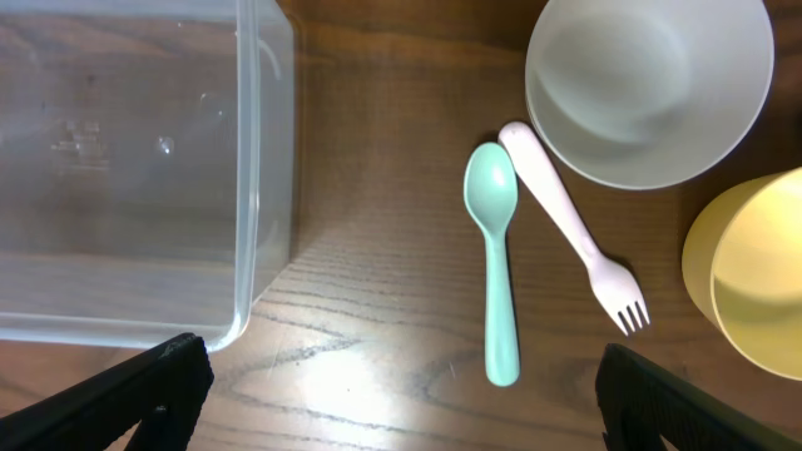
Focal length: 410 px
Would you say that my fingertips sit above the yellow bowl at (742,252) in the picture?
No.
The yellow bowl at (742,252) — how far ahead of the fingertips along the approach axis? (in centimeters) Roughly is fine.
I'd say 15 centimeters.
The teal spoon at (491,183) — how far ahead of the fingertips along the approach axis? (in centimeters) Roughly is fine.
I'd say 17 centimeters.
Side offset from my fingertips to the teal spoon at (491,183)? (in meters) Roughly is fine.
About 0.06 meters to the right.
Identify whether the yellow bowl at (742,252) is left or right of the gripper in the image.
Right!
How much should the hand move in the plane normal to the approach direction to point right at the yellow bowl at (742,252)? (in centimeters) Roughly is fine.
Move 22 centimeters to the right and 5 centimeters down.
